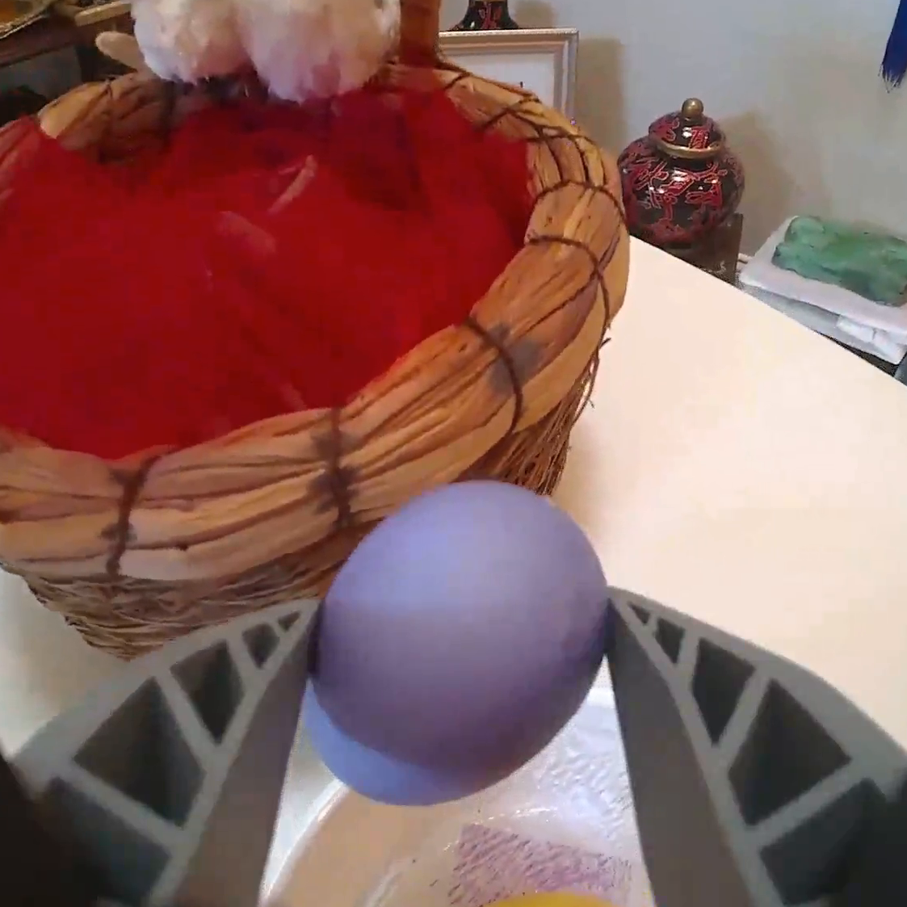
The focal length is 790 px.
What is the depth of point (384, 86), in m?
0.28
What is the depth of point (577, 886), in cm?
18.8
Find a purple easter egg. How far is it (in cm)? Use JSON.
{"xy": [462, 619], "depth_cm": 10.4}
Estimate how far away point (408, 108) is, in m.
0.28
